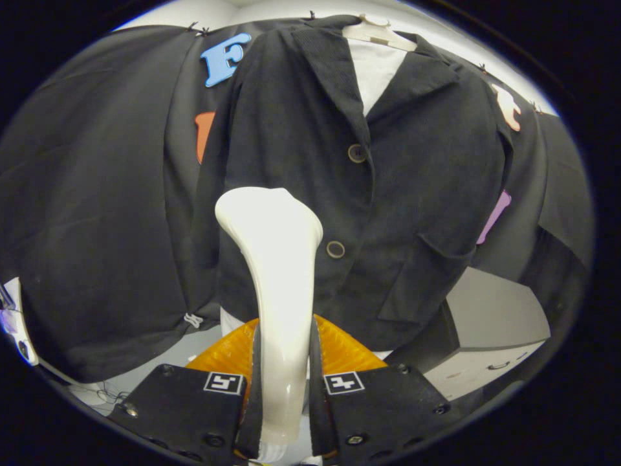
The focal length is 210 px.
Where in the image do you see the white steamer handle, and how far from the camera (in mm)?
[277, 291], 126 mm

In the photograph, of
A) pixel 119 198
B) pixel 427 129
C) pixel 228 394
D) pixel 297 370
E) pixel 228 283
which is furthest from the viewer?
pixel 119 198

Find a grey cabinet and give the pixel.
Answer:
[490,336]

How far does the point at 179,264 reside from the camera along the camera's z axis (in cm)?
103.9

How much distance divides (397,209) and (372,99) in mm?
152

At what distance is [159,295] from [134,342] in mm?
455

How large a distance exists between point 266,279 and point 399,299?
0.700ft

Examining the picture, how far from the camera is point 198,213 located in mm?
304

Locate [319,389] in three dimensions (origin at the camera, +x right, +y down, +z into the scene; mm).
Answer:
(6, 71, 62)

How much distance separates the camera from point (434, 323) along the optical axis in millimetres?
285

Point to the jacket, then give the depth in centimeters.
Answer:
[361,194], 23.0 centimeters

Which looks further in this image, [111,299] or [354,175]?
[111,299]

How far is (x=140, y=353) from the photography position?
79.7 centimetres

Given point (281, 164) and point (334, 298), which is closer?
point (281, 164)

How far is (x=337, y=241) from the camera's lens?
24.9 centimetres

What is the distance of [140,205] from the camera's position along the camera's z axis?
2.396ft

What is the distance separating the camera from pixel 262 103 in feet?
0.701

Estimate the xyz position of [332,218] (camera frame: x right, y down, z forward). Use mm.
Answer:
(25, -19, 244)

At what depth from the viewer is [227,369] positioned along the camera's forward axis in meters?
0.072

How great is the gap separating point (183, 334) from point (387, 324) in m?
1.437
